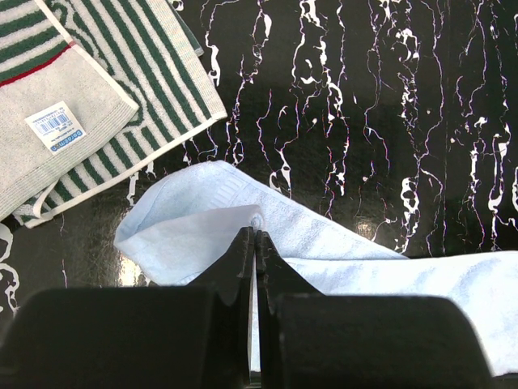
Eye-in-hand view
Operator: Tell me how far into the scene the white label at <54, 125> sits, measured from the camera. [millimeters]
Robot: about 277 mm
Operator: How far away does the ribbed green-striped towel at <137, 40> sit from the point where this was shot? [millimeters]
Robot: about 315 mm
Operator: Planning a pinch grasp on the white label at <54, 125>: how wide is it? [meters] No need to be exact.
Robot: about 0.04 m
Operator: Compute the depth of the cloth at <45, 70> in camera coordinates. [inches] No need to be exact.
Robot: about 11 in
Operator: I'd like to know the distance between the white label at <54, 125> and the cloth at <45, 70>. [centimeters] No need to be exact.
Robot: about 6 cm
